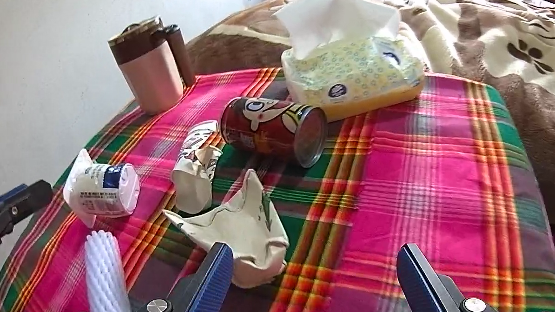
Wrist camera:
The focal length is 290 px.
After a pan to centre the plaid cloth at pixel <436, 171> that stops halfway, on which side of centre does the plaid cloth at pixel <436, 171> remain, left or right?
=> right
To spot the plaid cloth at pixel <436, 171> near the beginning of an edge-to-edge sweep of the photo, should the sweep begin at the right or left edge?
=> right
